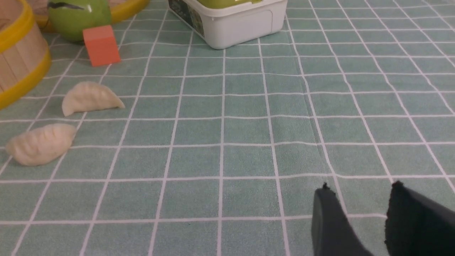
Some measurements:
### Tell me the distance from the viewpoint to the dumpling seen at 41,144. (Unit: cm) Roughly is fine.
28 cm.

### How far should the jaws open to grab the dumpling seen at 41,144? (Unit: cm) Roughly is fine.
3 cm.

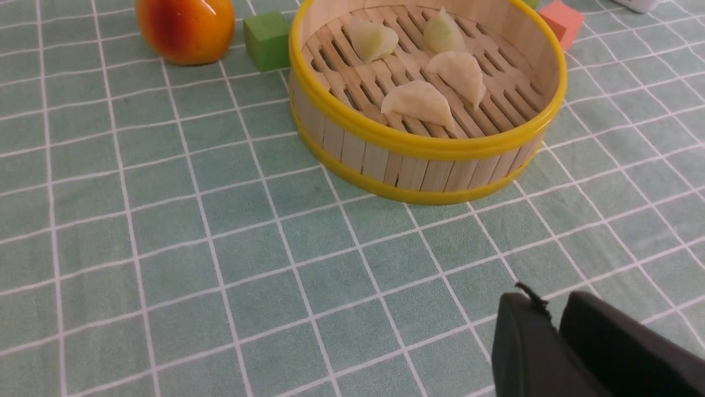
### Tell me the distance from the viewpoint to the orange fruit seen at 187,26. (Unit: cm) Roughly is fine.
40 cm.

